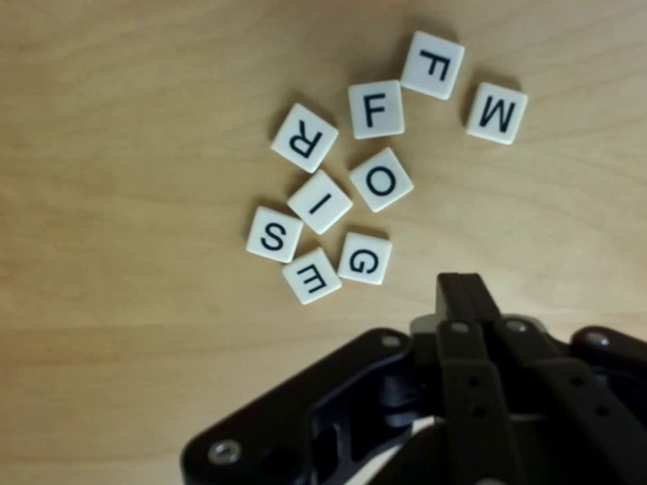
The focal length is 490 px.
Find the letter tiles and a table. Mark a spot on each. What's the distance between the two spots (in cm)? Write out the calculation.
Letter tiles: at (381, 180), depth ≈ 18.8 cm
Table: at (74, 383), depth ≈ 21.4 cm
Difference across the image ≈ 15.7 cm
Depth difference = 21.4 - 18.8 = 2.6 cm
Straight-line distance = sqrt(difference across the image^2 + depth difference^2) = sqrt(15.7^2 + 2.6^2) = 15.9 cm
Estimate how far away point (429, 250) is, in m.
0.203
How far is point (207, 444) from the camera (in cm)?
8.7
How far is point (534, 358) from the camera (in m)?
0.111
